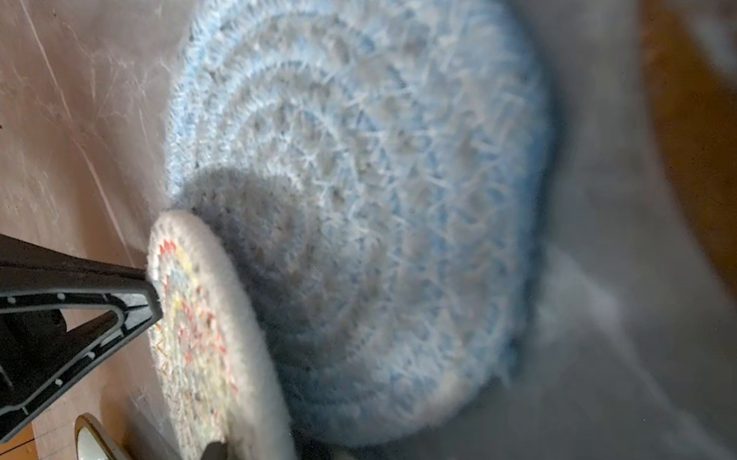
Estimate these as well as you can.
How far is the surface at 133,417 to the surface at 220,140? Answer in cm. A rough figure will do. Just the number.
18
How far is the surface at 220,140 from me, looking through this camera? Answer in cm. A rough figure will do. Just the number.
10
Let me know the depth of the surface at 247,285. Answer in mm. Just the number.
104
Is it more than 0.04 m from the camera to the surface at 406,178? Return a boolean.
true
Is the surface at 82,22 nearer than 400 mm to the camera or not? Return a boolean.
true
